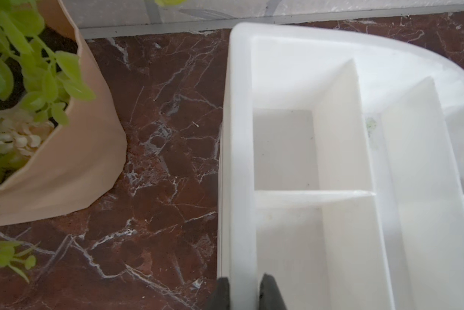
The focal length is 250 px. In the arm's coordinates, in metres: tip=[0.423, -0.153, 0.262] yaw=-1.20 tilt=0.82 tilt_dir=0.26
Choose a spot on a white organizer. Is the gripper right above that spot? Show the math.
White organizer: pixel (367, 206)
Going straight down, the gripper lands at: (245, 289)
Offset right in the image ≈ 0.066 m
Offset up in the image ≈ 0.032 m
Image right, in the arm's axes = (cos(yaw), sin(yaw)) = (cos(-1.20), sin(-1.20)) = (0.362, -0.932)
Image up, in the arm's axes = (-sin(yaw), cos(yaw)) = (0.932, 0.362)
Move = offset right × image right + offset up × image up = 0.066 × (0.362, -0.932) + 0.032 × (0.932, 0.362) = (0.054, -0.050) m
Target = tip + move = (0.423, -0.153) + (0.054, -0.050) = (0.477, -0.203) m
Distance to move = √(0.054² + (-0.050)²) = 0.074 m
Lined up (within 0.02 m)? 0.074 ≥ 0.02, so no
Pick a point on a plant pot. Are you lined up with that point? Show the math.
Plant pot: pixel (73, 169)
Going straight down, the gripper lands at: (245, 289)
Offset right in the image ≈ -0.131 m
Offset up in the image ≈ 0.070 m
Image right, in the arm's axes = (cos(yaw), sin(yaw)) = (cos(-1.20), sin(-1.20)) = (0.362, -0.932)
Image up, in the arm's axes = (-sin(yaw), cos(yaw)) = (0.932, 0.362)
Move = offset right × image right + offset up × image up = -0.131 × (0.362, -0.932) + 0.070 × (0.932, 0.362) = (0.018, 0.147) m
Target = tip + move = (0.423, -0.153) + (0.018, 0.147) = (0.441, -0.006) m
Distance to move = √(0.018² + 0.147²) = 0.148 m
Lined up (within 0.02 m)? 0.148 ≥ 0.02, so no
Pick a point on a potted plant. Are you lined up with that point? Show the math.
Potted plant: pixel (8, 143)
Going straight down, the gripper lands at: (245, 289)
Offset right in the image ≈ -0.152 m
Offset up in the image ≈ 0.075 m
Image right, in the arm's axes = (cos(yaw), sin(yaw)) = (cos(-1.20), sin(-1.20)) = (0.362, -0.932)
Image up, in the arm's axes = (-sin(yaw), cos(yaw)) = (0.932, 0.362)
Move = offset right × image right + offset up × image up = -0.152 × (0.362, -0.932) + 0.075 × (0.932, 0.362) = (0.015, 0.169) m
Target = tip + move = (0.423, -0.153) + (0.015, 0.169) = (0.438, 0.016) m
Distance to move = √(0.015² + 0.169²) = 0.170 m
Lined up (within 0.02 m)? 0.170 ≥ 0.02, so no
